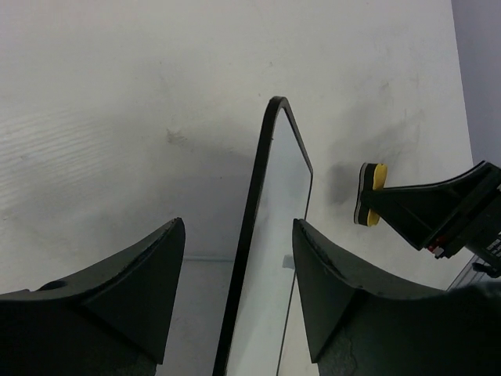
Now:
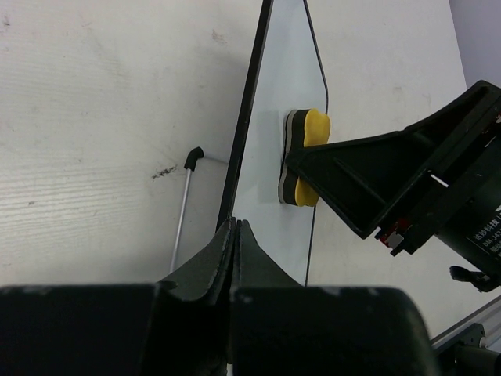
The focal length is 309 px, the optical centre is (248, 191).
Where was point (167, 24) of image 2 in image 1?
[109, 156]
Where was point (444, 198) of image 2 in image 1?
moved
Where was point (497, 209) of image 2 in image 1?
moved
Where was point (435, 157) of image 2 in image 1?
moved
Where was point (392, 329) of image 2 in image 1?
on the gripper
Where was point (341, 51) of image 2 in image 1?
[320, 74]
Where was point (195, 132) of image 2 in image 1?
hidden
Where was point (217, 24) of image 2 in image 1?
[170, 120]
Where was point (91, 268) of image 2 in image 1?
out of view
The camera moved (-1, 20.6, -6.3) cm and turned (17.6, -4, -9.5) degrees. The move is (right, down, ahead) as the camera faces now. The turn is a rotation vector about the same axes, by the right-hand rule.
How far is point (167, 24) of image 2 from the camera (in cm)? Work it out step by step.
Same point in image 1: (109, 156)
Lens distortion: small
Corrected for the turn = (109, 156) rotated by (-17.6, 4, 9.5) degrees = (134, 231)
Disparity in y = 231 - 24 = 207 px
Pixels from centre = 231 - 191 = 40 px
Depth = (focal length · move down - pixels from centre · move ahead) / disparity = (309 · 20.6 - 40 · (-6.3)) / 207 = (6365.4 - (-252)) / 207 = 6617.4 / 207 = 32.0 cm
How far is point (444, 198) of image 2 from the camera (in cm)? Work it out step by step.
Same point in image 1: it moved, so can't triangulate
Depth ≈ 15.8 cm
